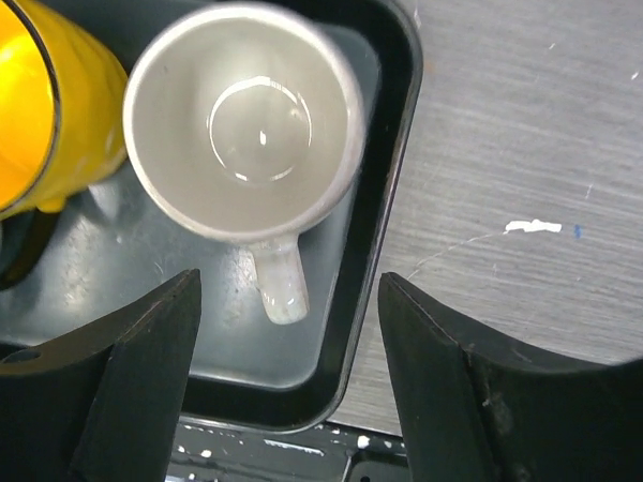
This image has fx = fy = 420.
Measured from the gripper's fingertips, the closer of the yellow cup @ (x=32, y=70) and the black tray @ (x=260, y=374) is the black tray.
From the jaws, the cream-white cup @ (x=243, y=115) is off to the left as seen in the photo.
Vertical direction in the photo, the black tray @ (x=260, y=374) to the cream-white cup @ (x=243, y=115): up.
